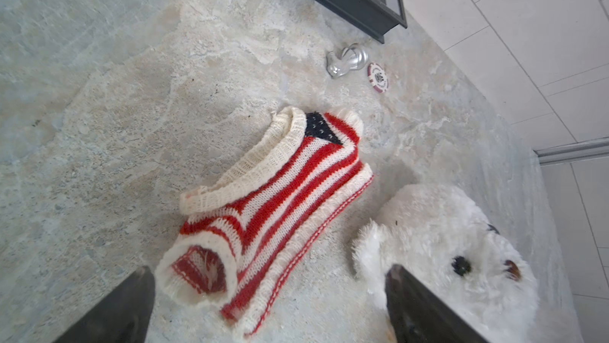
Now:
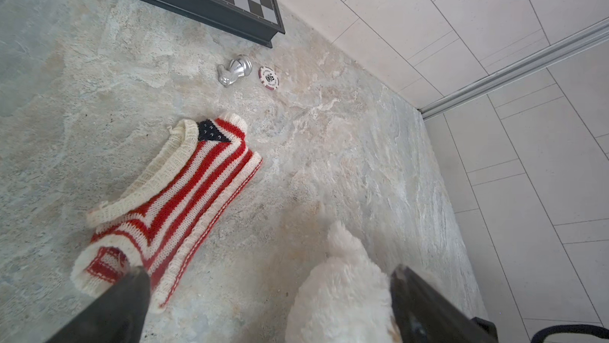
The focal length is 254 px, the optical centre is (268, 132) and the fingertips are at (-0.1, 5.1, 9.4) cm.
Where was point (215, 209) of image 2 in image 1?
[315, 225]
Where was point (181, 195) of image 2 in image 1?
[281, 198]
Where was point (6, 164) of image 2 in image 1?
[110, 117]
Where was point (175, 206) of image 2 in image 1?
[273, 210]
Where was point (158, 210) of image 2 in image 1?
[255, 211]
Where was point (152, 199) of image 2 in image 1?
[250, 195]
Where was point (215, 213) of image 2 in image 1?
[315, 229]
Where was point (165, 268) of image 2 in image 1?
[256, 287]
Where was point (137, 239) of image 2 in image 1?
[233, 243]
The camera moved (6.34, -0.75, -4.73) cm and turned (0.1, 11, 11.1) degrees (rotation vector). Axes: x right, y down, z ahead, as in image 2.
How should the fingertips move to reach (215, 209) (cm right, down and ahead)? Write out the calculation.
Same point in image 1: (315, 225)
Lens distortion: small
Corrected for the turn = (315, 225) rotated by (-0.1, -11, -11.1) degrees = (283, 217)
Shift in x = 283 - 215 = 68 px
Pixels from centre = 283 - 268 = 15 px
Depth = (focal length * move right - pixels from centre * move ahead) / shift = (254 * 6.34 - 15 * (-4.73)) / 68 = (1610.36 - (-70.95)) / 68 = 1681.31 / 68 = 24.7 cm
Right of the camera ≈ -5.1 cm
Down from the camera ≈ 6.9 cm
From the fingertips = (right, down, depth) - fingertips = (-5.1, 6.9, 24.7) - (-0.1, 5.1, 9.4) = (-5.0, 1.8, 15.3) cm
If I closed now, would that point be between the fingertips? no
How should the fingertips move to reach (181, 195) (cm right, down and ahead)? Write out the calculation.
Same point in image 1: (281, 198)
Lens distortion: small
Corrected for the turn = (281, 198) rotated by (-0.1, -11, -11.1) degrees = (245, 200)
Shift in x = 245 - 181 = 64 px
Pixels from centre = 245 - 268 = -23 px
Depth = (focal length * move right - pixels from centre * move ahead) / shift = (254 * 6.34 - (-23) * (-4.73)) / 64 = (1610.36 - 108.79) / 64 = 1501.57 / 64 = 23.5 cm
Right of the camera ≈ -8.0 cm
Down from the camera ≈ 5.4 cm
From the fingertips = (right, down, depth) - fingertips = (-8.0, 5.4, 23.5) - (-0.1, 5.1, 9.4) = (-7.9, 0.3, 14.1) cm
If I closed now, would that point be between the fingertips? no
